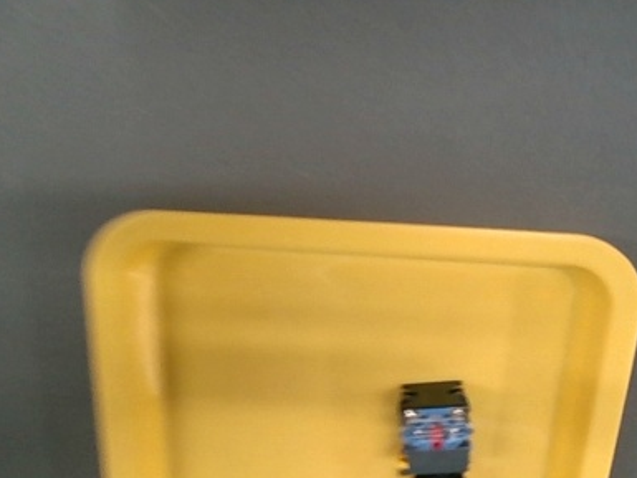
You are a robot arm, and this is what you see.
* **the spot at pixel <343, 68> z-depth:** 0.306 meters
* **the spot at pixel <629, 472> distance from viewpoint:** 0.338 meters
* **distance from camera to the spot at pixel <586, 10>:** 0.289 meters
